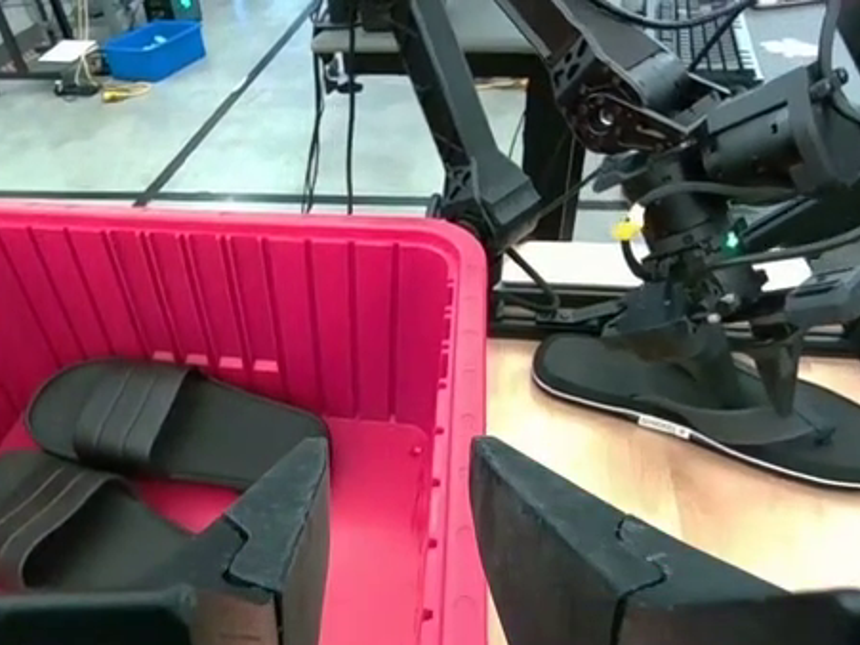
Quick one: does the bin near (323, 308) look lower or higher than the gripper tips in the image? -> Higher.
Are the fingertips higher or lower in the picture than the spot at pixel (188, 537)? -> Higher.
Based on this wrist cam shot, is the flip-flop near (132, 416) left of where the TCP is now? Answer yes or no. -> Yes.
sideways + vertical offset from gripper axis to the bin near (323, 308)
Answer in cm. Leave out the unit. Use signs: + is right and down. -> (-2.6, 8.0)
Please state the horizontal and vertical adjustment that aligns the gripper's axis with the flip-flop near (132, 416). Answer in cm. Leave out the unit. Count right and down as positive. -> (-17.6, 16.0)
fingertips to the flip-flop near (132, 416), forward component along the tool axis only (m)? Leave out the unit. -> 0.341
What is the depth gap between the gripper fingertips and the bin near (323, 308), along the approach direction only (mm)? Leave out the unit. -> 371
